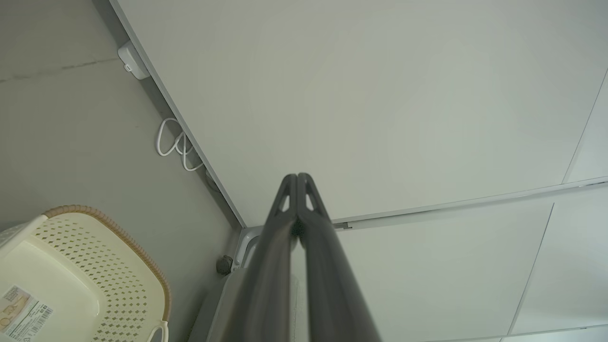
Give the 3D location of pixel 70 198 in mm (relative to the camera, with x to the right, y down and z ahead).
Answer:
(-475, 71, 449)

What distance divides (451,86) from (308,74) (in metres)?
0.392

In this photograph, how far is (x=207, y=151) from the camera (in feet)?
2.571

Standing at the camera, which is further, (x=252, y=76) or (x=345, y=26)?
(x=252, y=76)

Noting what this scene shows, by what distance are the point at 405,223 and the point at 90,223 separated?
3.059 feet

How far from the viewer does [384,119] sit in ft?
2.257

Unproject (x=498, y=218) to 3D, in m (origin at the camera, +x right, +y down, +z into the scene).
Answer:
(0.726, 0.207, 0.850)

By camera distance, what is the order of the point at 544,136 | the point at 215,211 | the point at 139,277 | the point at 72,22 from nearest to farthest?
the point at 139,277 → the point at 72,22 → the point at 544,136 → the point at 215,211

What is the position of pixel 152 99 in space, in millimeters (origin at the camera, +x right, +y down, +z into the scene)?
(-476, -200, 715)

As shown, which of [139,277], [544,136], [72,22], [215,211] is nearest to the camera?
[139,277]

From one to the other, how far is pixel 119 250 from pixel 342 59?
2.092 feet

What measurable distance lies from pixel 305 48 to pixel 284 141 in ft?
0.921

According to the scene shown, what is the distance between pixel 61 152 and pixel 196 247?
46.8 cm

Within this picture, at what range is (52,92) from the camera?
1.473ft

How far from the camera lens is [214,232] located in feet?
2.915

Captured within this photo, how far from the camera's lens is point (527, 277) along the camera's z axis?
1.022m

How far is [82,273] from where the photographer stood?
0.416m

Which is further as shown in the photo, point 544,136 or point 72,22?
point 544,136

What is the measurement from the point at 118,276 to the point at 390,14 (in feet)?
2.662

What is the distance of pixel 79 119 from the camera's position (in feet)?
1.617

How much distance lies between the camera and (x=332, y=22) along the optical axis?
0.559 meters

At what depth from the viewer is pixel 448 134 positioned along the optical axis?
2.292 ft

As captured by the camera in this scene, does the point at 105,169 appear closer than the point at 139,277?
No
